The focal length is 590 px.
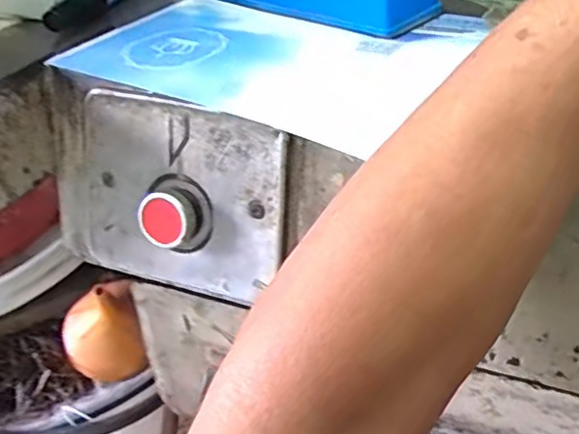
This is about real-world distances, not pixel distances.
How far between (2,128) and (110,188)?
5.9 cm

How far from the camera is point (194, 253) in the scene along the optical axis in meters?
0.32

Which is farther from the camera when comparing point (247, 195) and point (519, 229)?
point (247, 195)

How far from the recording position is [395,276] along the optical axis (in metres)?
0.18

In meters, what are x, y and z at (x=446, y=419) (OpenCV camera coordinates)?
(0.091, 0.116, 0.342)

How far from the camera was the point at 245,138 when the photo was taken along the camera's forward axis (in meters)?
0.28

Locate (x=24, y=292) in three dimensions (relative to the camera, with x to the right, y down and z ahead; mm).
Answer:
(-314, 87, 792)

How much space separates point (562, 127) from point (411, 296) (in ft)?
0.24

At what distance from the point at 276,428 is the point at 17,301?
0.69 m

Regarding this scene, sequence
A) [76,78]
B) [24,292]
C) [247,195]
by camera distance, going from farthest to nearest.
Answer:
[24,292] > [76,78] > [247,195]

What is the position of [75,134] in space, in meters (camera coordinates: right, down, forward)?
(-0.112, -0.045, 0.337)

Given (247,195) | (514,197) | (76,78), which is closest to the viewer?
(514,197)

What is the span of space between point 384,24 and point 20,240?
2.179 feet

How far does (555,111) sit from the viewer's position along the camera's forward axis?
0.578 feet

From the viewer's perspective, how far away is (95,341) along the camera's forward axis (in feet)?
2.53

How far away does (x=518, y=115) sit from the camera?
0.579 ft

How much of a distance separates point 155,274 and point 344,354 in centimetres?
17.8

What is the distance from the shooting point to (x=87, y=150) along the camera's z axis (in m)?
0.34

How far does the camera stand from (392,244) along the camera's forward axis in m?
0.18

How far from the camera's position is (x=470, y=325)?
19.0 cm

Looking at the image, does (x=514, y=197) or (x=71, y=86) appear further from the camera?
(x=71, y=86)

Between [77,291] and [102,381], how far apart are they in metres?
0.12

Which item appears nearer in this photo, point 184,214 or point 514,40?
point 514,40
